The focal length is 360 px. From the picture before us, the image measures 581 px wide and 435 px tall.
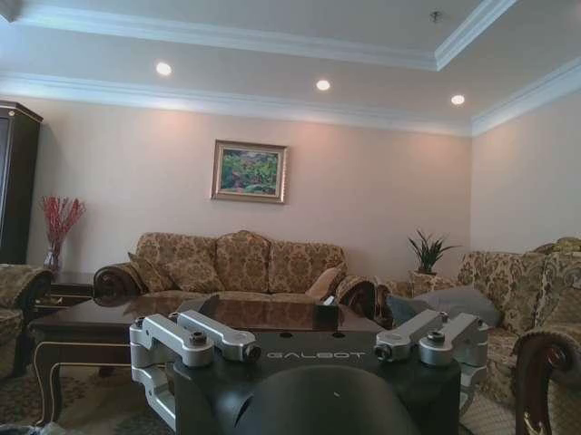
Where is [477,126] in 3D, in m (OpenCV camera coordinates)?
(2.235, -1.094, 4.086)

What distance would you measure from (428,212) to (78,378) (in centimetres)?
361.8

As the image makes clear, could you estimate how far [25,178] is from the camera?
3.46m

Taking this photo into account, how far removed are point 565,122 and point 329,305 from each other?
8.749ft

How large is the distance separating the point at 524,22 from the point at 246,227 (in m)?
2.88

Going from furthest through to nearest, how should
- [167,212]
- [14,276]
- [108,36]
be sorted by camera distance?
[167,212], [108,36], [14,276]

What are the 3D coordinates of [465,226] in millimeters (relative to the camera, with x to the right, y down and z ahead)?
(2077, 67, 4077)

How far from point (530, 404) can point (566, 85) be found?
280.2 cm

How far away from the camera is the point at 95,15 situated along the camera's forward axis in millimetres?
2776

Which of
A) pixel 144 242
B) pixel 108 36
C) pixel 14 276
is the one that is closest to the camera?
pixel 14 276

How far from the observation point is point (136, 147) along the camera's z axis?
375.3 cm

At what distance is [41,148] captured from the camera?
364.2cm

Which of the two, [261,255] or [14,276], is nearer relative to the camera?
[14,276]

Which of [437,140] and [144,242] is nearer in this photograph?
[144,242]

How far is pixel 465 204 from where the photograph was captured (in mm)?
4098

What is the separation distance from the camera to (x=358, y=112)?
4021 millimetres

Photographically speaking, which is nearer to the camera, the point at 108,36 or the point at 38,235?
the point at 108,36

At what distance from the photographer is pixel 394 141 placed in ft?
13.32

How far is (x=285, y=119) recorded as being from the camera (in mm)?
3946

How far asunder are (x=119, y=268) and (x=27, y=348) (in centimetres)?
78.3

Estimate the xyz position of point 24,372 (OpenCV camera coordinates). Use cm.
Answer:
(-164.4, 95.7, 221.5)

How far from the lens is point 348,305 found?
2964 millimetres

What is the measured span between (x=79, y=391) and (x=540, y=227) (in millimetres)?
3735
